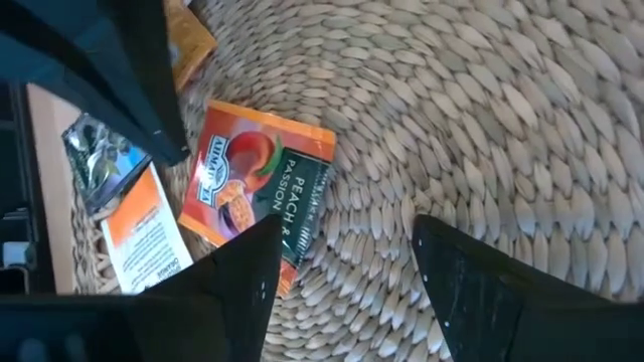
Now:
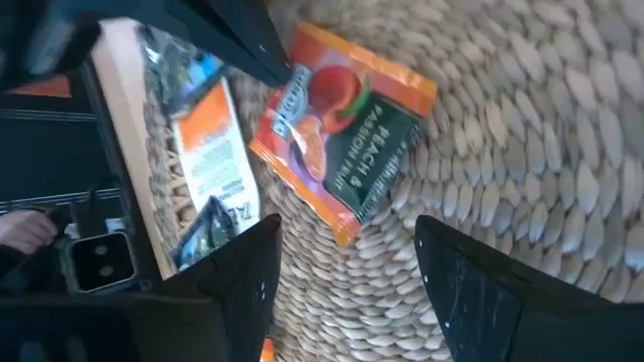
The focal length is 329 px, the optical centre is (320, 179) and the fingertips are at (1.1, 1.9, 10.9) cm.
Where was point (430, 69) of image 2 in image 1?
[332, 116]
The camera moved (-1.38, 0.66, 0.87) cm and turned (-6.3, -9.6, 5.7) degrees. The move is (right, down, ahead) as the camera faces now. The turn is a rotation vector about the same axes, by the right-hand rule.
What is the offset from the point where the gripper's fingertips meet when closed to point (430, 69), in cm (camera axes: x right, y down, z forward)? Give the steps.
Same point in image 1: (332, 116)
Lens distortion: small
Without the rotation = (332, 116) rotated by (6.3, 9.6, -5.7) degrees = (381, 72)
Parallax in x = 381 - 430 = -49 px
Pixels from centre = 381 - 320 = 61 px
Depth = (focal length * move right - pixels from centre * move ahead) / parallax = (329 * (-1.38) - 61 * 0.87) / (-49) = (-454.02 - 53.07) / (-49) = -507.09 / (-49) = 10.3 cm
Right of the camera = (x - centre x) * depth / focal length = (430 - 320) * 10.3 / 329 = 3.4 cm
Down from the camera = (y - centre y) * depth / focal length = (69 - 179) * 10.3 / 329 = -3.4 cm
Offset = (right, down, depth) - fingertips = (3.4, -3.4, 10.3) - (1.1, 1.9, 10.9) = (2.3, -5.3, -0.6) cm
Between the fingers? no
